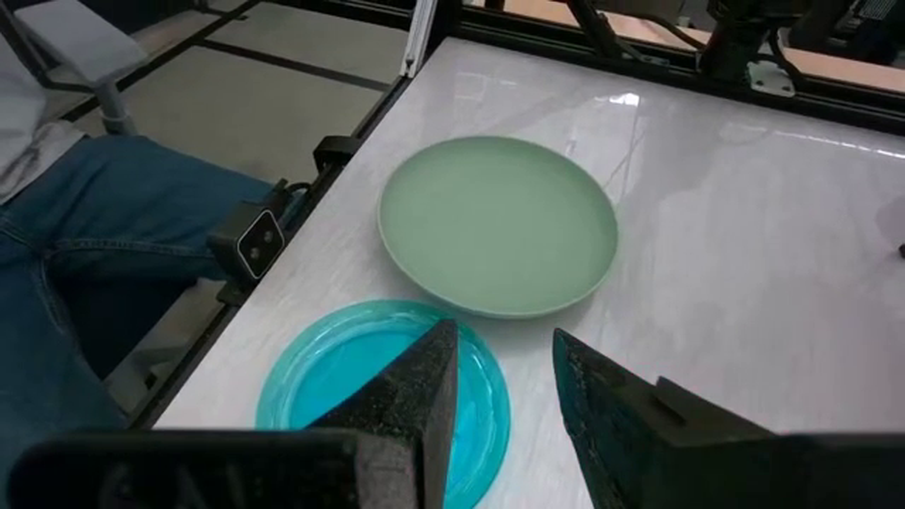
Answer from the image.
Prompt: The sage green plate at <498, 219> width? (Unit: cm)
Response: Roughly 18.7 cm.

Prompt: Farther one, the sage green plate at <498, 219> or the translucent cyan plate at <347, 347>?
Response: The sage green plate.

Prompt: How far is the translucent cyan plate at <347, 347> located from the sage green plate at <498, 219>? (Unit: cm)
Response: Roughly 16.9 cm.

